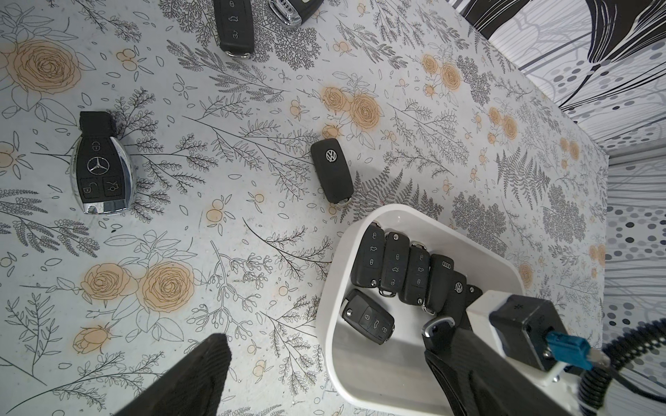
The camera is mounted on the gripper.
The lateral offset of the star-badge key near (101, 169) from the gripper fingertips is eighteen centimetres to the left.
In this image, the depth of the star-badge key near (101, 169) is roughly eighteen centimetres.
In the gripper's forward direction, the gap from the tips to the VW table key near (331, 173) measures eighteen centimetres.
